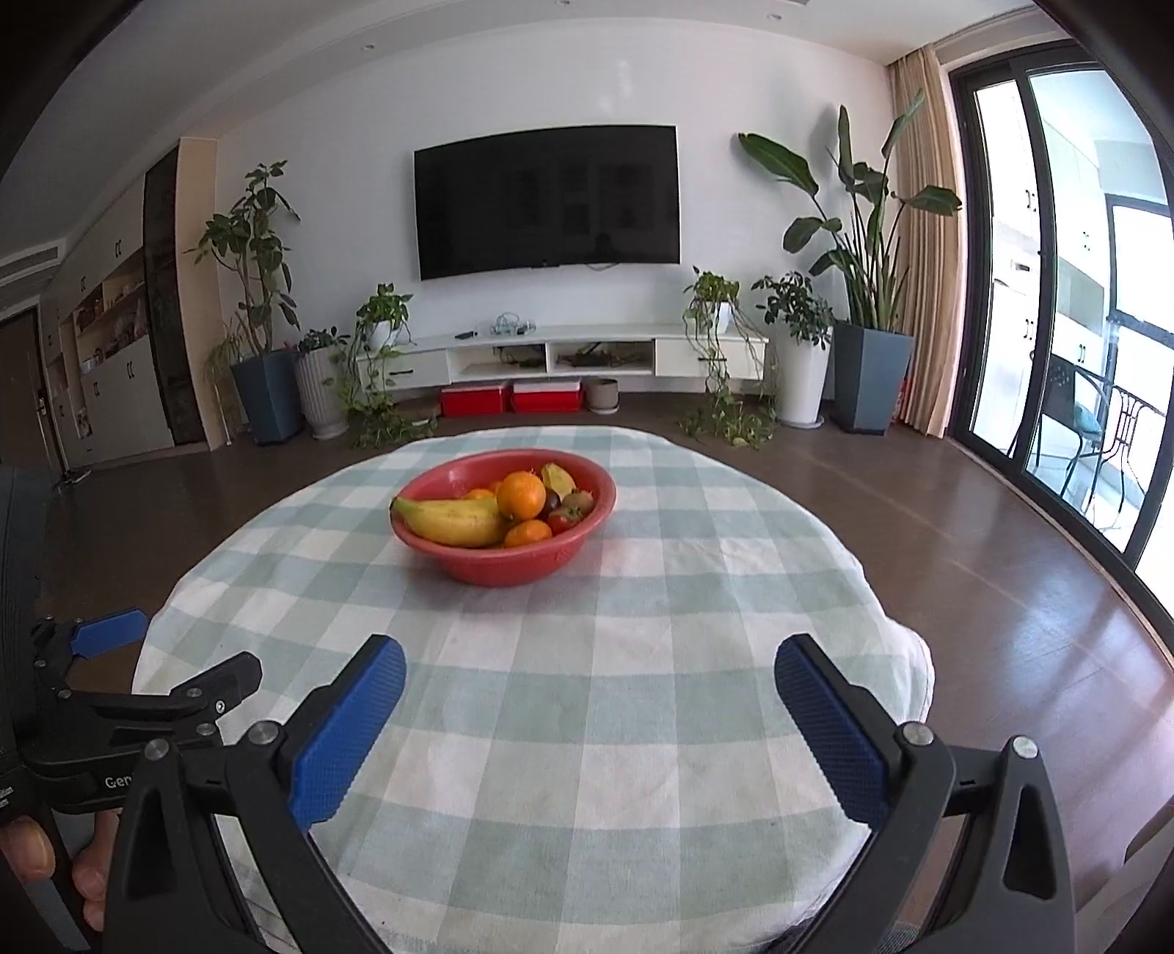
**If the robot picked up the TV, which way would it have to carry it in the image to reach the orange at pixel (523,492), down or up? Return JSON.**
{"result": "down"}

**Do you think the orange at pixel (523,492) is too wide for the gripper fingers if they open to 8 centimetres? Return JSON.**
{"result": false}

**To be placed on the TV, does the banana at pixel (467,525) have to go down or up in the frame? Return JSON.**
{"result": "up"}

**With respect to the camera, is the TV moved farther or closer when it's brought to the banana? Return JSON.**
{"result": "closer"}

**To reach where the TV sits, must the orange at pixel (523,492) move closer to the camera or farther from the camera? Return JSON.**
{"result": "farther"}

